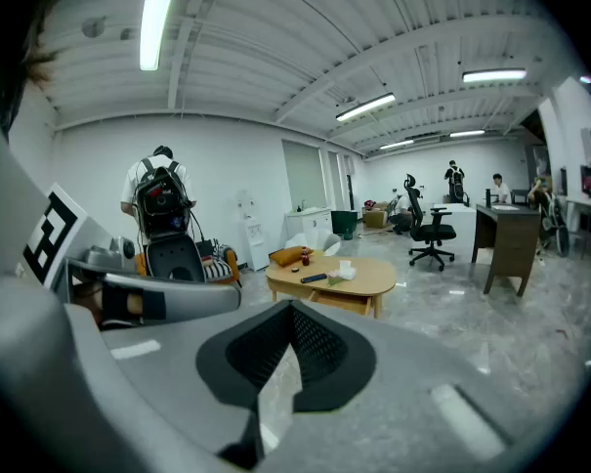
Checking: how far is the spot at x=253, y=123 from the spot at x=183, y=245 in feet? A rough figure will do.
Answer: 9 ft
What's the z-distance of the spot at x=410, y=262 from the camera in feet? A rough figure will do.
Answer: 5 ft
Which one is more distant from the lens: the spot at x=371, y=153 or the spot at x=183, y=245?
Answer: The spot at x=371, y=153
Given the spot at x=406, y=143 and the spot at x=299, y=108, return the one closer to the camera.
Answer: The spot at x=299, y=108
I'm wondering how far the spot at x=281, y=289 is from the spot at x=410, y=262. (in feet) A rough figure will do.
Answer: 6 ft
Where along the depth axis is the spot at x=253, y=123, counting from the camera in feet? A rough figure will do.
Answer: 8 ft
